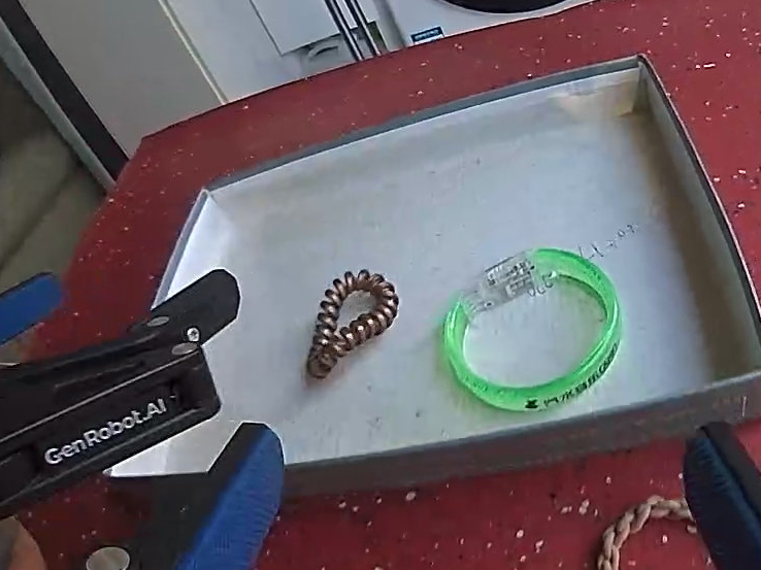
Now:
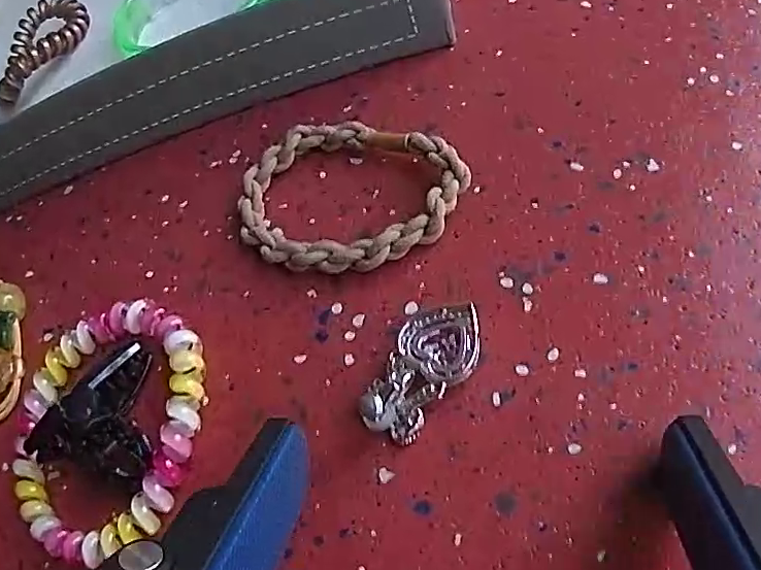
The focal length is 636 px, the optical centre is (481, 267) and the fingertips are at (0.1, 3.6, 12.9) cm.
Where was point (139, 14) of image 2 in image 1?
[462, 323]
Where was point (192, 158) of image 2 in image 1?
[542, 499]
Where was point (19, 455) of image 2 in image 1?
out of view
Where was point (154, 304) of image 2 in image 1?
out of view
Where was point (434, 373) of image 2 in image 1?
out of view
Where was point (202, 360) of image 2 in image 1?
out of view
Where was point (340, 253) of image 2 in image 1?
out of view
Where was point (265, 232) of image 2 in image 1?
out of view
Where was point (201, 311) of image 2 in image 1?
out of view
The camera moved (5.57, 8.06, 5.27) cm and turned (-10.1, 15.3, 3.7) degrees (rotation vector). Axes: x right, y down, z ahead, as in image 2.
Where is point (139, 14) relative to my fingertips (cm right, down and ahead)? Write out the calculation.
Match in image 1: (462, 323)
Lens distortion: too large to triangulate
Depth by eye ≈ 21.6 cm
Right of the camera ≈ -13.9 cm
Down from the camera ≈ -10.3 cm
Offset = (right, down, depth) − fingertips = (-13.9, -10.3, 21.6) − (0.1, 3.6, 12.9) = (-14.0, -13.9, 8.7) cm
Would closing now pinch that exact spot? no
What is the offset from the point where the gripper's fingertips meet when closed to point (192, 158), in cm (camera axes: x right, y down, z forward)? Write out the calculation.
Match in image 1: (542, 499)
Lens distortion: too large to triangulate
Depth by eye ≈ 18.4 cm
Right of the camera ≈ -9.1 cm
Down from the camera ≈ -3.5 cm
Offset = (right, down, depth) − fingertips = (-9.1, -3.5, 18.4) − (0.1, 3.6, 12.9) = (-9.2, -7.1, 5.5) cm
Would closing now pinch that exact spot? no
